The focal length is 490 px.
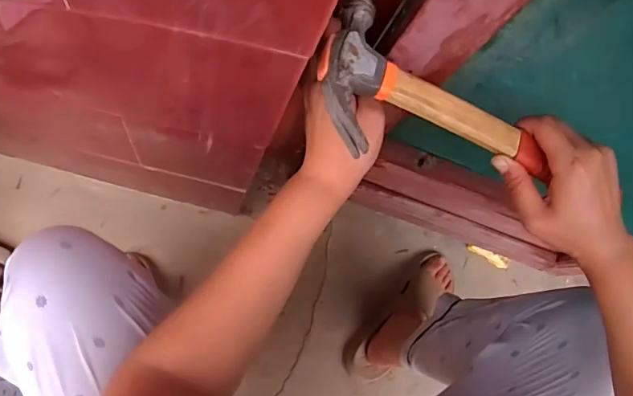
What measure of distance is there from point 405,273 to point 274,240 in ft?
1.826

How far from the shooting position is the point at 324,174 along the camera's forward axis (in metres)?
0.399

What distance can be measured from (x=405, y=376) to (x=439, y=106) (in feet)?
2.167

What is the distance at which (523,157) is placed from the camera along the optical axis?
0.352 metres

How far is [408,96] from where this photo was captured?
330 mm

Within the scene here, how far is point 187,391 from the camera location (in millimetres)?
341

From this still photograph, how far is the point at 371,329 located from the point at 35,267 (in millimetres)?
634

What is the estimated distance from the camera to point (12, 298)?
0.327 meters

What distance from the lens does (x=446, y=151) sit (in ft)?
1.976

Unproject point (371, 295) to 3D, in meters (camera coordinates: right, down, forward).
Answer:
(0.103, 0.174, 0.877)

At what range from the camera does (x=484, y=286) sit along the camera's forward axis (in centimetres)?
94.4

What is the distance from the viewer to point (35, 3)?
0.641 m

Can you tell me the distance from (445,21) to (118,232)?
68.0 cm

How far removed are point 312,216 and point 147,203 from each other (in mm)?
534

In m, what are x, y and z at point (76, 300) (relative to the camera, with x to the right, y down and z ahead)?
(-0.180, 0.080, 0.339)

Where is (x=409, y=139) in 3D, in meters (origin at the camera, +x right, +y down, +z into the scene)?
(0.114, -0.069, 0.588)

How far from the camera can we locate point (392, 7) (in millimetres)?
378
